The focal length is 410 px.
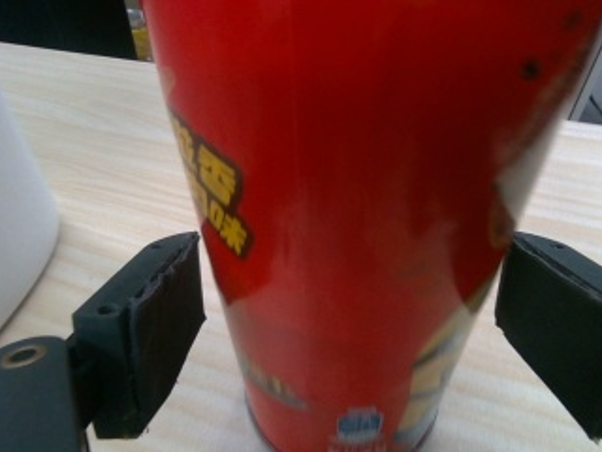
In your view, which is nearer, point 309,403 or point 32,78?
point 309,403

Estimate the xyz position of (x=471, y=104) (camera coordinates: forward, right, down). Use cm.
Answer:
(4.3, 1.8, -1.3)

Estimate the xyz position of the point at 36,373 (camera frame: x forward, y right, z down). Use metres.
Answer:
(0.057, -0.037, 0.020)

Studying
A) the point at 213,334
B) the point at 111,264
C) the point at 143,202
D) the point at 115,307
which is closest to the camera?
the point at 115,307

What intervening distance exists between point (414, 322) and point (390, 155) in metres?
0.03

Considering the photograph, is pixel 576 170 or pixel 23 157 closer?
pixel 23 157

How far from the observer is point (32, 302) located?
179 millimetres

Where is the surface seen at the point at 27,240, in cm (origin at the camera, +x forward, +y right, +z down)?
(17.6, -11.6, 0.6)

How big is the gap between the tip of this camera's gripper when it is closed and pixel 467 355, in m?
0.08

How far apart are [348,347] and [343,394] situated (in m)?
0.01

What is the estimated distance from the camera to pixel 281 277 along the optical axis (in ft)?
0.20

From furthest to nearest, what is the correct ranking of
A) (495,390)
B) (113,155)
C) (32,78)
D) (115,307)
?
(32,78) → (113,155) → (495,390) → (115,307)

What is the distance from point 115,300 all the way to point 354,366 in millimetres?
42

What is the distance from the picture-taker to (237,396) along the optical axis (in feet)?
0.48

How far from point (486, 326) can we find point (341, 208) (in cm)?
14.0

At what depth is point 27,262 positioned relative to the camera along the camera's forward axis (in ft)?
0.58

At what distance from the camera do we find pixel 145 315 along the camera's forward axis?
2.68 inches

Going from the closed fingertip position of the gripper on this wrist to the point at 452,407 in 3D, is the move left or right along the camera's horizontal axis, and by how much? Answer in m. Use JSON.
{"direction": "right", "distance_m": 0.041}

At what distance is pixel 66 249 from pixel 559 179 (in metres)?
0.27

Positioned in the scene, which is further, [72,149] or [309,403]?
[72,149]

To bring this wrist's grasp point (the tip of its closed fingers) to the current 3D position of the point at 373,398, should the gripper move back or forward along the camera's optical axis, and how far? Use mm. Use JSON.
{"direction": "back", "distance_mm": 34}

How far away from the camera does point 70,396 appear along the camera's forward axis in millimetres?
53

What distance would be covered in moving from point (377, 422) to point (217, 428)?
75 millimetres

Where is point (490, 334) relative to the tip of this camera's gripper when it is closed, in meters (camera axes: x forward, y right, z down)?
(0.049, 0.064, 0.037)

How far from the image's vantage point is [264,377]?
85 millimetres

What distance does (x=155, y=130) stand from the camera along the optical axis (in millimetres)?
281

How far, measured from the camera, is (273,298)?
0.07 m
